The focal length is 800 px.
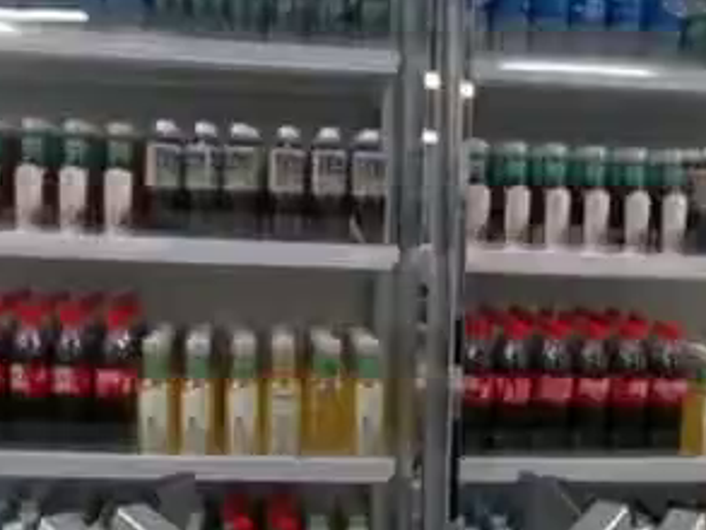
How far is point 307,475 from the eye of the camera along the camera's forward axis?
1311mm

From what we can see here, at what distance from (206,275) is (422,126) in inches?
21.55

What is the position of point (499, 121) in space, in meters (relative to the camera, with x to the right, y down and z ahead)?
(0.301, -0.294, 1.667)

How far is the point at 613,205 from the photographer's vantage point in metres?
1.48

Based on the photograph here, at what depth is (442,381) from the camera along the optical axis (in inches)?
49.41

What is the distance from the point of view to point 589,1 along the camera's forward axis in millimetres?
1499

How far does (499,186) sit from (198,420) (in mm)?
670

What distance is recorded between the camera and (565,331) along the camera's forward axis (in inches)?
56.44

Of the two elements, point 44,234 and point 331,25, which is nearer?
point 44,234

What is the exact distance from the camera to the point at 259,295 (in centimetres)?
161.4

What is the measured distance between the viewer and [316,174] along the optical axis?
4.575ft

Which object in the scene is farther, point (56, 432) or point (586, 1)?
point (586, 1)

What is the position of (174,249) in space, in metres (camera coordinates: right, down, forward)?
(-0.294, -0.025, 1.300)

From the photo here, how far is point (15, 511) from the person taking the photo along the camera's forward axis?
1363 millimetres

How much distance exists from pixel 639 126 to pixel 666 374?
0.56 meters

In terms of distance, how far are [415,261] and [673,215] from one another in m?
0.51

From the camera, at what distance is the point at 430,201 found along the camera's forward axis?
1289mm

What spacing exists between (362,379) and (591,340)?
0.42 metres

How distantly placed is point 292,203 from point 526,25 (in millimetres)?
556

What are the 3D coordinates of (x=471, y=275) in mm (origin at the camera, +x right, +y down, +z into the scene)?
(238, 24, 1636)
